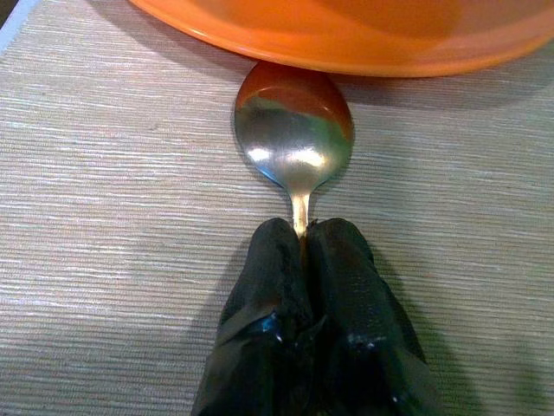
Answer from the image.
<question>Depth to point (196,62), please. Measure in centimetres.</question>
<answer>13.9 cm</answer>
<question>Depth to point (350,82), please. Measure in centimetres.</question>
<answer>13.5 cm</answer>
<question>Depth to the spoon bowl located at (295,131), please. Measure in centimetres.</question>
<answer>12.0 cm</answer>
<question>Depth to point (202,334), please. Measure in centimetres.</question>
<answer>9.3 cm</answer>
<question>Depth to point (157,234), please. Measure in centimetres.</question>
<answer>10.5 cm</answer>
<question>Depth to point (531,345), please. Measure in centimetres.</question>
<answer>9.5 cm</answer>
